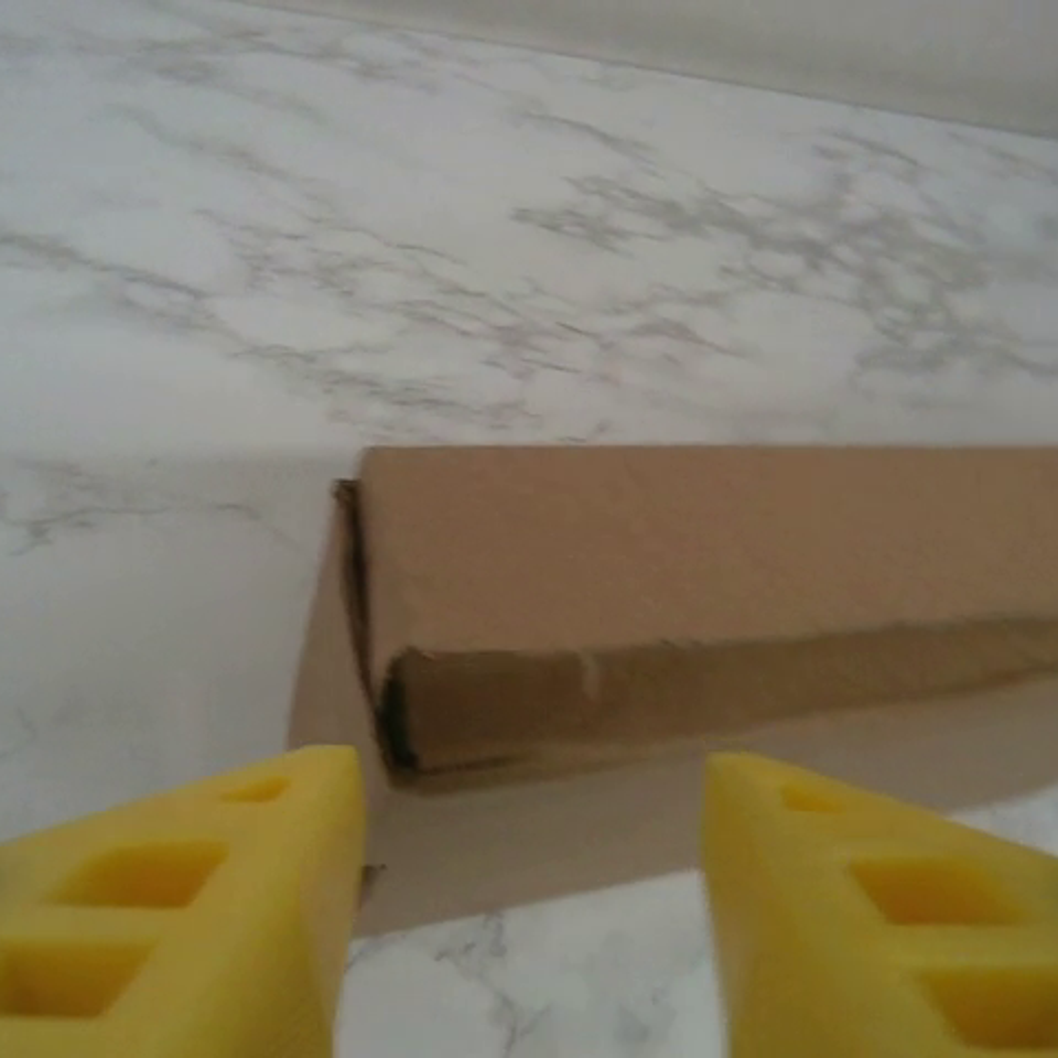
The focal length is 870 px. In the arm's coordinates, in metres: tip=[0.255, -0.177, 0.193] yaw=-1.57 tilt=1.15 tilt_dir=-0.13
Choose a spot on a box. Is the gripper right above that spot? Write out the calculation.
Box: pixel (937, 627)
Going straight down, the gripper lands at: (346, 992)
Gap right in the image ≈ 0.076 m
Gap up in the image ≈ 0.042 m
Image right, in the arm's axes = (cos(yaw), sin(yaw)) = (cos(-1.57), sin(-1.57)) = (0.001, -1.000)
Image up, in the arm's axes = (-sin(yaw), cos(yaw)) = (1.000, 0.001)
Move = gap right · image right + gap up · image up = 0.076 · (0.001, -1.000) + 0.042 · (1.000, 0.001) = (0.042, -0.076) m
Goal = tip + move = (0.255, -0.177) + (0.042, -0.076) = (0.297, -0.253) m
Length of the move = √(0.042² + (-0.076)²) = 0.087 m
Lined up (within 0.02 m)? 0.087 ≥ 0.02, so no
